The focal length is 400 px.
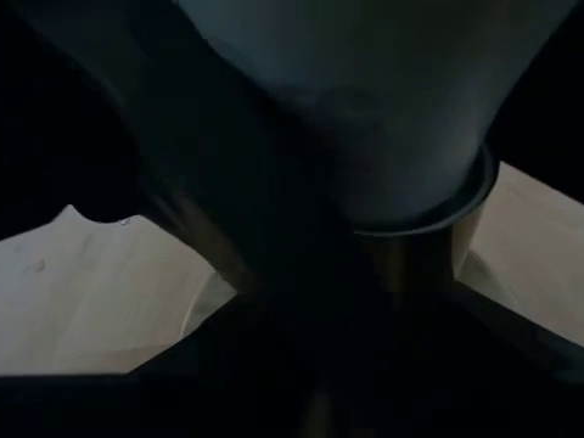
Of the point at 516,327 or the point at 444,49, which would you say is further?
the point at 516,327

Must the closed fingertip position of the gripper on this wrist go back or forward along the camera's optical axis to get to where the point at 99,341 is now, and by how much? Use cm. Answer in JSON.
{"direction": "forward", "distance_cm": 2.7}

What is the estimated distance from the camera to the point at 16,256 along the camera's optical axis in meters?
0.180

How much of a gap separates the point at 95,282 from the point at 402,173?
13.8cm

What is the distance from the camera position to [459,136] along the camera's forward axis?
59mm

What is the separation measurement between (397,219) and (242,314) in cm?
3.6

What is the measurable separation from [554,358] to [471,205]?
28 millimetres

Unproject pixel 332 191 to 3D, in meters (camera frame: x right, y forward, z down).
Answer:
(0.007, 0.065, -0.005)

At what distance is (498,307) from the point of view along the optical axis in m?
0.080

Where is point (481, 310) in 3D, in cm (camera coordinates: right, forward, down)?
(3.9, 7.8, 1.9)

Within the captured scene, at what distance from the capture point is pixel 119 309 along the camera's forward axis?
0.475 feet

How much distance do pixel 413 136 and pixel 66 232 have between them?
0.584ft

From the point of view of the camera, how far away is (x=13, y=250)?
0.184m

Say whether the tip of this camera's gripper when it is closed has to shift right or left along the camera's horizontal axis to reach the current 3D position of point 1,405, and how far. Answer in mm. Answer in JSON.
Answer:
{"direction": "left", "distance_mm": 43}

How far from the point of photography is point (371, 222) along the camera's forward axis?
0.067 metres

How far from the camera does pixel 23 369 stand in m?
0.133

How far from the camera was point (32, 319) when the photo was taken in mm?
150

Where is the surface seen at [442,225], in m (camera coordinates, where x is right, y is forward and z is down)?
(0.026, 0.067, 0.001)

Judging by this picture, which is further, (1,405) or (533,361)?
(533,361)

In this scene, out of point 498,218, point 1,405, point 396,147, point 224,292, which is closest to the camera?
point 1,405

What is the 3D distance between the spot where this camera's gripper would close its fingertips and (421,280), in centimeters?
3.4

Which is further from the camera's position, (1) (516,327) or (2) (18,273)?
(2) (18,273)

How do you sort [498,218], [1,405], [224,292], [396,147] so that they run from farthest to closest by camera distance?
[498,218], [224,292], [396,147], [1,405]

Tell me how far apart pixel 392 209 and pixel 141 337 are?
4.07 inches

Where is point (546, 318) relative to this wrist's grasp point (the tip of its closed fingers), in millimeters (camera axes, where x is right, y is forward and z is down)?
(64, 11, 12)

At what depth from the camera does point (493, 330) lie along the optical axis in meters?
0.071
